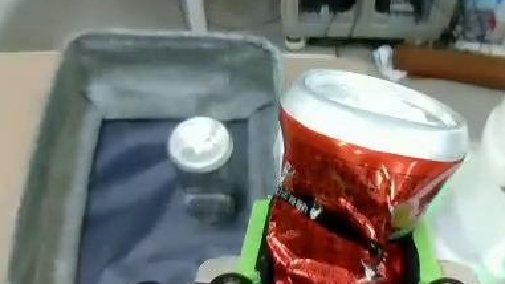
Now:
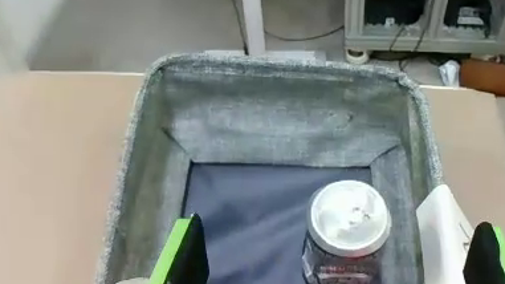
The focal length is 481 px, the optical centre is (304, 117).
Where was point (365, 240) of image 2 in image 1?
[209, 160]
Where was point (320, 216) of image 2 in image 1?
[176, 144]
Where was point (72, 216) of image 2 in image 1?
[12, 166]
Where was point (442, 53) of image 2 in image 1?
[375, 39]
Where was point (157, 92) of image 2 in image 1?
[73, 60]
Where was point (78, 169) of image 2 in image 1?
[18, 129]
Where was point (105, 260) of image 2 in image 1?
[25, 179]
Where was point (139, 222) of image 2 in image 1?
[59, 161]
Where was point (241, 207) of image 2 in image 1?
[142, 153]
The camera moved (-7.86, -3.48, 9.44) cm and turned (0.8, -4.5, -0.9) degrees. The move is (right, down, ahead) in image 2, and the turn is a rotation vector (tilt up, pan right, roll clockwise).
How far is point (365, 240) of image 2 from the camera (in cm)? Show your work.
In image 1: (209, 160)
Lens distortion: small
Without the rotation = (209, 160) rotated by (-0.8, 4.5, 0.9) degrees = (247, 165)
Parallax in x = 247 - 365 = -118 px
Pixels from centre = 247 - 304 = -57 px
Depth = (focal length * move right - pixels from centre * move ahead) / parallax = (481 * (-7.86) - (-57) * 9.44) / (-118) = (-3780.66 - (-538.08)) / (-118) = -3242.58 / (-118) = 27.5 cm
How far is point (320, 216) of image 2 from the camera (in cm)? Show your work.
In image 1: (176, 144)
Lens distortion: small
Without the rotation = (176, 144) rotated by (-0.8, 4.5, 0.9) degrees = (215, 149)
Parallax in x = 215 - 320 = -105 px
Pixels from centre = 215 - 304 = -89 px
Depth = (focal length * move right - pixels from centre * move ahead) / parallax = (481 * (-7.86) - (-89) * 9.44) / (-105) = (-3780.66 - (-840.16)) / (-105) = -2940.5 / (-105) = 28.0 cm
